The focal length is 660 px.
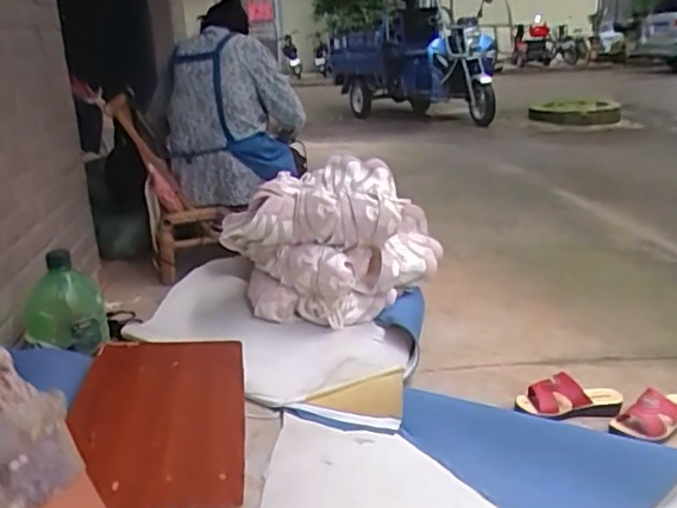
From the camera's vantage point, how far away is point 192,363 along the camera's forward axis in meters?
1.041

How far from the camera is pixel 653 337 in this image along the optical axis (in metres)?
1.598

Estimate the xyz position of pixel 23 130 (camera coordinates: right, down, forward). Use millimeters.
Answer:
(-698, -274, 1450)

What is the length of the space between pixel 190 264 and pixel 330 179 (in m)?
0.524

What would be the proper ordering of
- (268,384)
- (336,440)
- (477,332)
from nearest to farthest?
(336,440) → (268,384) → (477,332)

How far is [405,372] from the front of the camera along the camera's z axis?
146.0 cm

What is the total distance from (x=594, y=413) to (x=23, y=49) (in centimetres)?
144.5

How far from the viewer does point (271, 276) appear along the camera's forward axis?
5.741ft

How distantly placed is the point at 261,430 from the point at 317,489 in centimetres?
22.5

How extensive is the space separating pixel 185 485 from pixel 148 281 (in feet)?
4.736

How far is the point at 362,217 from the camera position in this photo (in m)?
1.606

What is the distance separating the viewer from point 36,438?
296 millimetres

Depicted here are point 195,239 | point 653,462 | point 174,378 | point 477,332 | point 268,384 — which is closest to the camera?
point 174,378

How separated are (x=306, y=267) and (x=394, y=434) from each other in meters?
0.511

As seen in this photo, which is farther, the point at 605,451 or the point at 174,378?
the point at 605,451

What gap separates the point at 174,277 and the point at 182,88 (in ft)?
1.910

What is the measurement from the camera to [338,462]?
1217mm

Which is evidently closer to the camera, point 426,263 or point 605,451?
point 605,451

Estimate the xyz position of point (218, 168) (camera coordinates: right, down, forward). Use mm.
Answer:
(-363, -259, 1985)

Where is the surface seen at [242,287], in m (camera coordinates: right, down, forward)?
(-0.277, 0.095, 1.895)

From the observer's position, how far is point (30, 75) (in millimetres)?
1485

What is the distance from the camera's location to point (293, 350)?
63.19 inches
